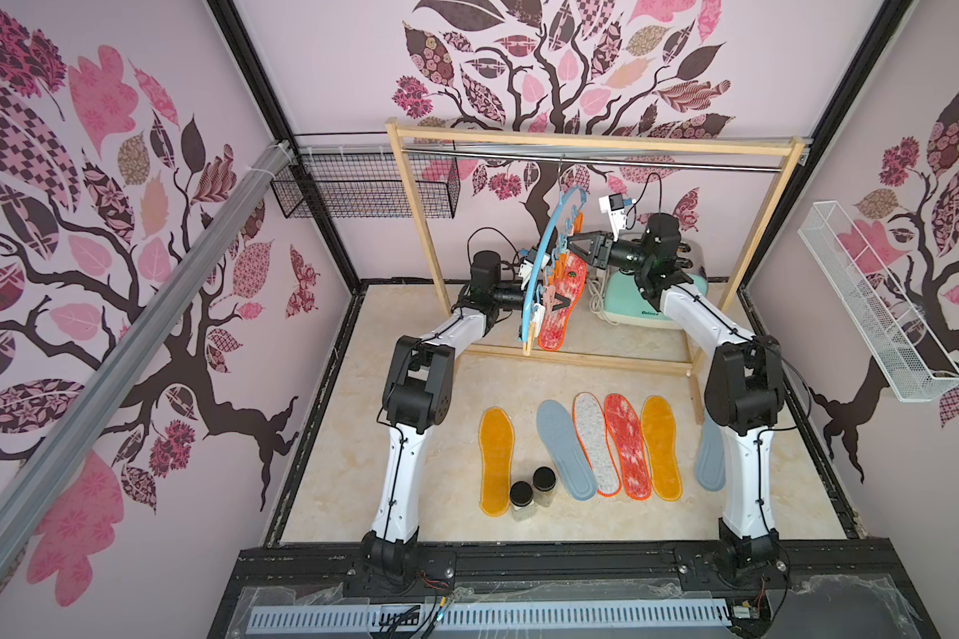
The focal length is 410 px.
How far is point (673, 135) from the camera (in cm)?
94.5
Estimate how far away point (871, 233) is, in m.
0.812
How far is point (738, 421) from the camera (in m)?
0.595
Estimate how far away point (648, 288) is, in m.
0.763
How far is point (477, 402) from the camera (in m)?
0.993
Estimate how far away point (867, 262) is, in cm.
82.0
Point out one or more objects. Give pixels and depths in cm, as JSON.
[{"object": "orange rimmed grey insole", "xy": [588, 412], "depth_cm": 95.6}, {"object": "grey blue insole", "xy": [554, 419], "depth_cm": 95.4}, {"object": "white wire basket", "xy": [886, 330], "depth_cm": 78.2}]
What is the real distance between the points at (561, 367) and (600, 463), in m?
0.258
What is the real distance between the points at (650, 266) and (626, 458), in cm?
41.8
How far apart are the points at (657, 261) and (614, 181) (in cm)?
36.8
